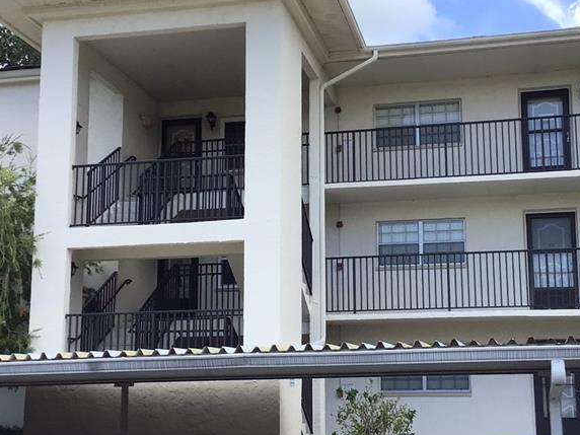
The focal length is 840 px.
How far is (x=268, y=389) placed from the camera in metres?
12.7

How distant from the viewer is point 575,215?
17091 millimetres

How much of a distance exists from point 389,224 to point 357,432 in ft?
18.8

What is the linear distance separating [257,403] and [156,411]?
168cm

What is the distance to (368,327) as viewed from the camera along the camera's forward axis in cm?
1711

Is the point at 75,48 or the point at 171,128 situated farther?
the point at 171,128

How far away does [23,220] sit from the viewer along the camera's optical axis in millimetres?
13959

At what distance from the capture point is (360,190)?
55.5 feet

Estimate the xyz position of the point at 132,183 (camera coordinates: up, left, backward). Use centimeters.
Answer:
(62, 286, -1544)

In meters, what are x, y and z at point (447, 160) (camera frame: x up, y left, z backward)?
(1.19, -3.31, -17.57)

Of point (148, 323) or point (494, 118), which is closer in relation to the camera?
point (148, 323)

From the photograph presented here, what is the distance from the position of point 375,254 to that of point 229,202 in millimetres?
5074

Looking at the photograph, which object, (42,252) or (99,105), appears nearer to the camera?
(42,252)

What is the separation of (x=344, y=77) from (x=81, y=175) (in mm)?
5354

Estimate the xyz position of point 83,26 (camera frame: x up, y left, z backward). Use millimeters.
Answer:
(3135, 3394, -14148)

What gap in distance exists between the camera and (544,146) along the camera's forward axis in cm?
1723

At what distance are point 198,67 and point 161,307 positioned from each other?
4.68 meters

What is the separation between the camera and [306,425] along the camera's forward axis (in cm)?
1486

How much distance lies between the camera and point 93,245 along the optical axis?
13.3 meters

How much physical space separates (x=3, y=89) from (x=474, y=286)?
34.1ft

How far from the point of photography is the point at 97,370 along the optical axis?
867 centimetres
